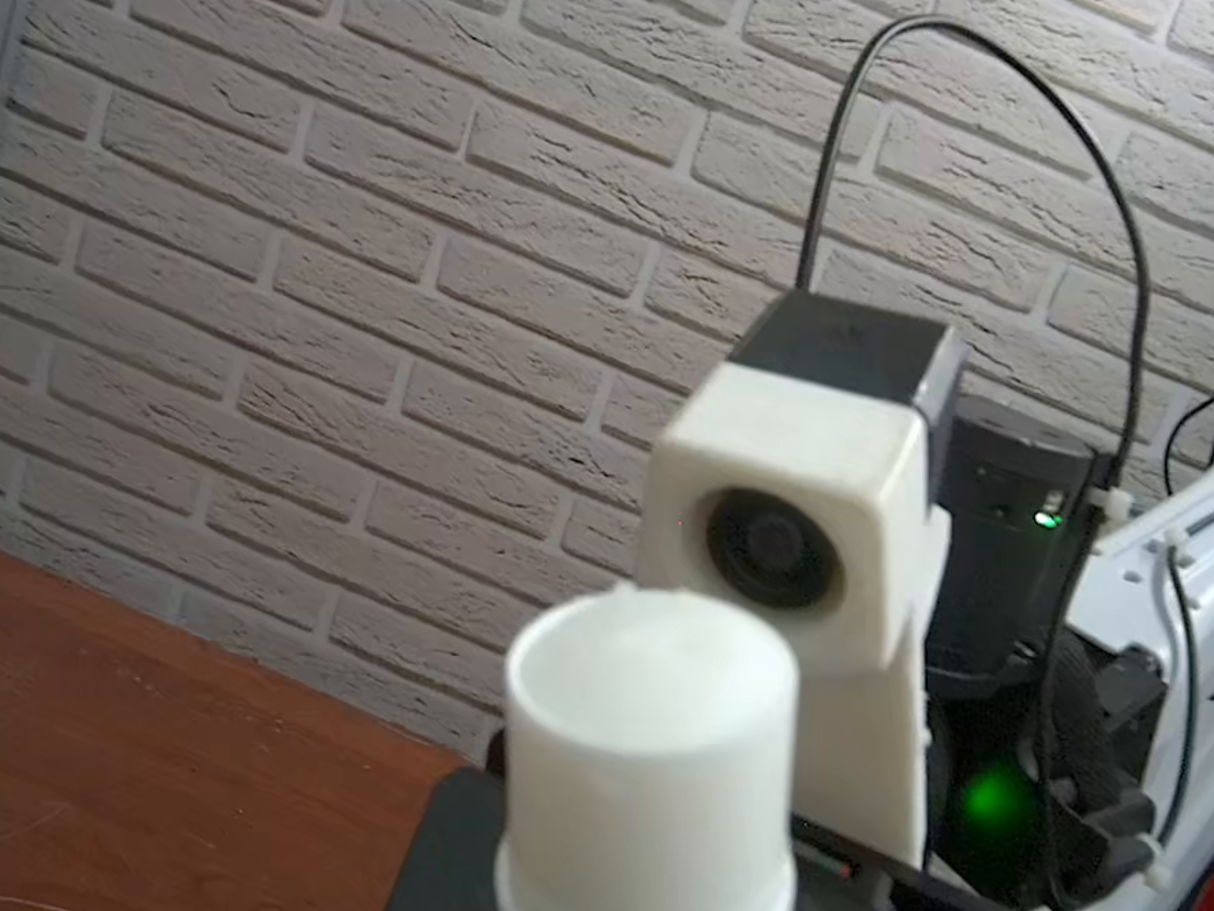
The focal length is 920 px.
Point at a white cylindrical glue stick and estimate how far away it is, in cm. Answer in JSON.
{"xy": [644, 869], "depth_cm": 6.8}
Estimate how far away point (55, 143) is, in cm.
68.6
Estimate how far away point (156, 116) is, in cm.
67.6
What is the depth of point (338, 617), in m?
0.72
